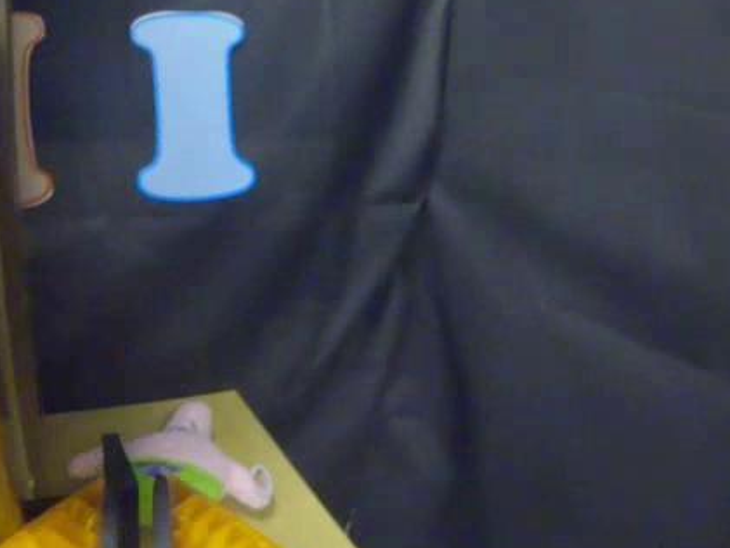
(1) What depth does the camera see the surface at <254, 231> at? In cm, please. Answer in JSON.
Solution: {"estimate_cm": 85.0}
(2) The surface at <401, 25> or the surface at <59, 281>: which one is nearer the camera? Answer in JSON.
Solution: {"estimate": "surface at <59, 281>"}
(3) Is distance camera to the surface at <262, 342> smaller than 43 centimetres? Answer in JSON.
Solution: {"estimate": false}
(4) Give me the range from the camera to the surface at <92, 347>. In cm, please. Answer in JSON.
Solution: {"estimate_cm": 75.7}
